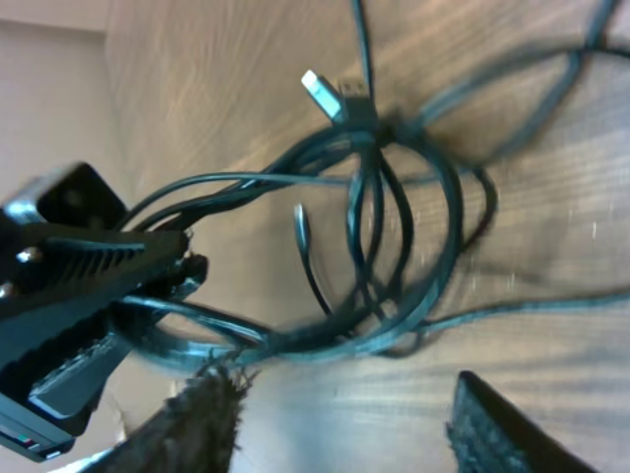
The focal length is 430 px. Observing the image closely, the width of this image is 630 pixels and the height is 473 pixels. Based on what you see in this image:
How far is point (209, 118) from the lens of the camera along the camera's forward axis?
0.460 m

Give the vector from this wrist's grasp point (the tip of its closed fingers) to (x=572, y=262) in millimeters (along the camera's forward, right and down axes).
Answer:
(64, 93, -24)

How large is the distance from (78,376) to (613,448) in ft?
0.687

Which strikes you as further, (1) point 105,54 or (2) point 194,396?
(1) point 105,54

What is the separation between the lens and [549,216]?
0.164 meters

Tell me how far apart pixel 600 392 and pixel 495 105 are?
124 mm

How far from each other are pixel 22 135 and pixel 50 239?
782 millimetres

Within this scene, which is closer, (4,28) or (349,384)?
(349,384)

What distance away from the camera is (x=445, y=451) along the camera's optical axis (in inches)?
9.47

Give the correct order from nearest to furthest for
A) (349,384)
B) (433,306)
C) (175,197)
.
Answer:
(433,306) < (349,384) < (175,197)

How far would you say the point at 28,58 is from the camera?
32.39 inches

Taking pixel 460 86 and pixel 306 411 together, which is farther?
pixel 306 411

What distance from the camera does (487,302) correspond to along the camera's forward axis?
0.647 ft

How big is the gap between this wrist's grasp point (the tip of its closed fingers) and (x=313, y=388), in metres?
0.293

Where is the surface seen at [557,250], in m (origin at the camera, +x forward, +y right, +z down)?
(0.163, 0.097, 0.006)

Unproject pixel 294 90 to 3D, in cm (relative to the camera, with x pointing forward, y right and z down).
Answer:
(30.8, -1.4, -10.5)

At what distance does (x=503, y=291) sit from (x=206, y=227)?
40.5cm

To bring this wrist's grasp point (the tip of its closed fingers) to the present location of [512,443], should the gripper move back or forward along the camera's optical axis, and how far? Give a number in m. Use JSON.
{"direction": "back", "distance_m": 0.034}

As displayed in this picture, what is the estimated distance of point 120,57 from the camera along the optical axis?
76.6 centimetres

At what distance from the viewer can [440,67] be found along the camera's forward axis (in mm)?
196

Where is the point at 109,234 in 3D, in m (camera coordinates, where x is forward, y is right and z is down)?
(0.179, -0.082, -0.001)

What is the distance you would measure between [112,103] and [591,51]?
0.929 m

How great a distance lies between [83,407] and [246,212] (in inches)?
10.15

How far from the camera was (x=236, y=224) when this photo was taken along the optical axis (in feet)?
1.461

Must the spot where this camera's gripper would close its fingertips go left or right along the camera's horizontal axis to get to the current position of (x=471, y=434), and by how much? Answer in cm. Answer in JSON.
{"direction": "right", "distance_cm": 2.2}

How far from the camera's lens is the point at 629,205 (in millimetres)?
139

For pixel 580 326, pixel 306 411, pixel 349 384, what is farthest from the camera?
pixel 306 411
